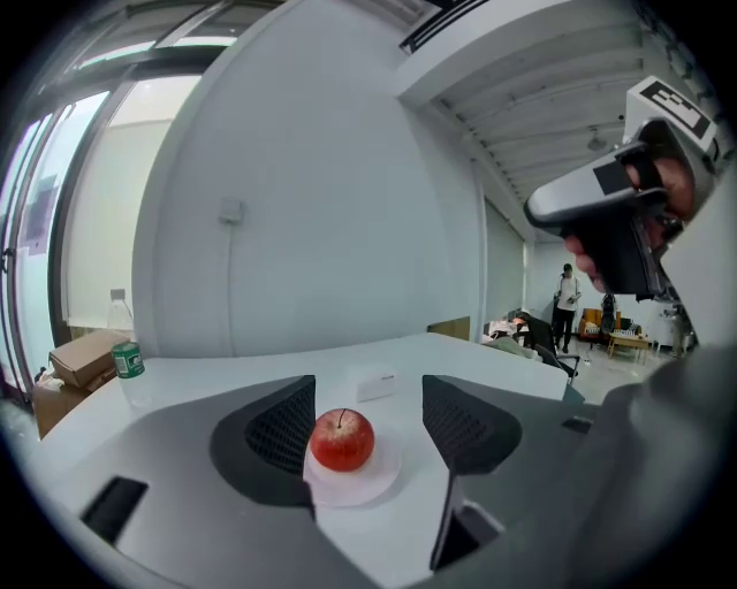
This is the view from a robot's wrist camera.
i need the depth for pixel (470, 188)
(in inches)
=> Close to 56.2 inches.
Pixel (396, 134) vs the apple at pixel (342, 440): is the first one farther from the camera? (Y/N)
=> Y.
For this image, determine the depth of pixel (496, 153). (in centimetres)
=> Roughly 150.7 centimetres from the viewpoint.
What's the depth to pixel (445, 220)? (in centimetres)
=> Estimated at 116.5 centimetres.
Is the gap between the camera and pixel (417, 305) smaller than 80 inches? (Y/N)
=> Y.
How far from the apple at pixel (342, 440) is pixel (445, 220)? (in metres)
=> approx 1.356 metres
